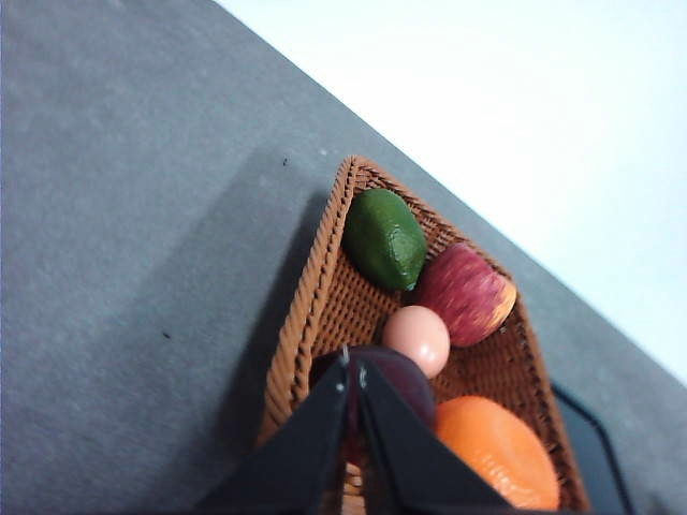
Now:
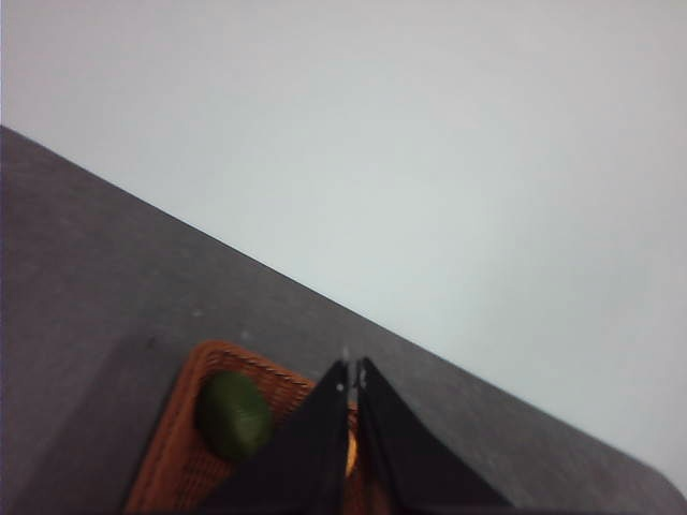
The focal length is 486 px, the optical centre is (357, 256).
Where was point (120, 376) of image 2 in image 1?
[260, 180]
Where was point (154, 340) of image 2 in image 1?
[286, 161]
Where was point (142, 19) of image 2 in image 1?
out of view
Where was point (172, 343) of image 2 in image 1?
[303, 169]
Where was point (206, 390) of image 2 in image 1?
[358, 201]
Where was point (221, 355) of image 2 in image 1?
[369, 174]
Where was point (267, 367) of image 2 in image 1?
[414, 199]
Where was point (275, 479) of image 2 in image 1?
on the gripper
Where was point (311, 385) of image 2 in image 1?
[456, 231]
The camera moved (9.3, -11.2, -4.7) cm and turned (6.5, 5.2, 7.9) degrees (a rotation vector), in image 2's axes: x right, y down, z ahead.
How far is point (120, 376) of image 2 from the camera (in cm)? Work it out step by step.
In image 1: (260, 180)
Lens distortion: small
Without the rotation = (260, 180) rotated by (-6.5, -5.2, -7.9) degrees = (208, 252)
Shift in y = 252 − 376 = -124 px
Pixels from centre = 252 − 256 = -4 px
Depth = (focal length × move down − pixels from centre × move ahead) ÷ shift = (486 × (-11.2) − (-4) × (-4.7)) ÷ (-124) = (-5443.2 − 18.8) ÷ (-124) = -5462 ÷ (-124) = 44.0 cm
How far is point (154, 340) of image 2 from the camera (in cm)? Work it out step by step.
In image 1: (286, 161)
Lens distortion: small
Without the rotation = (286, 161) rotated by (-6.5, -5.2, -7.9) degrees = (233, 230)
Shift in y = 230 − 340 = -110 px
Pixels from centre = 230 − 256 = -26 px
Depth = (focal length × move down − pixels from centre × move ahead) ÷ shift = (486 × (-11.2) − (-26) × (-4.7)) ÷ (-110) = (-5443.2 − 122.2) ÷ (-110) = -5565.4 ÷ (-110) = 50.6 cm
